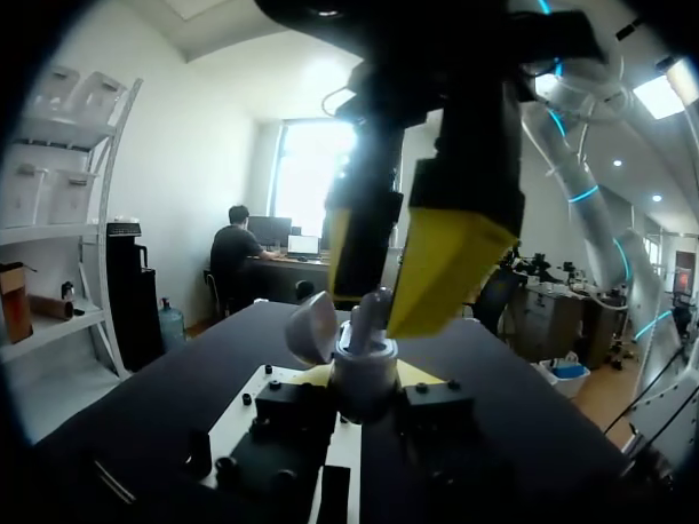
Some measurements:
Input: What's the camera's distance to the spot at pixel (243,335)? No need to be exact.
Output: ~45 centimetres.
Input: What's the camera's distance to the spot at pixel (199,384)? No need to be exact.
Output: ~25 centimetres.
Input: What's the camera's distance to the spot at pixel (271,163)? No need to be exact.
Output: ~271 centimetres.
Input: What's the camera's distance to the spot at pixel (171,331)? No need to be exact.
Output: ~131 centimetres.
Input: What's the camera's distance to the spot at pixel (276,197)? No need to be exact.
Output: ~279 centimetres.
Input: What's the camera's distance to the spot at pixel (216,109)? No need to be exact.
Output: ~180 centimetres.
